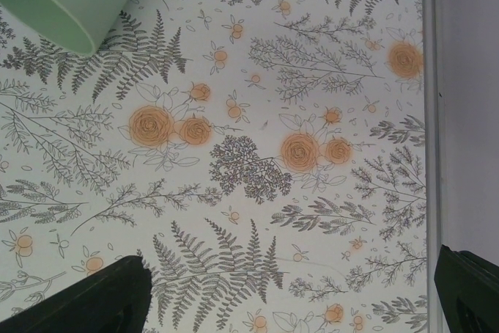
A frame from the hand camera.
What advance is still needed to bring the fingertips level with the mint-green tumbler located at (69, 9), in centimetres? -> Estimated 17.6cm.
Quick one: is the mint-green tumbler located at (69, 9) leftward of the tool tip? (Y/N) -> Y
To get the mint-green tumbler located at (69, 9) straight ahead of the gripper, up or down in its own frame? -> Move up.
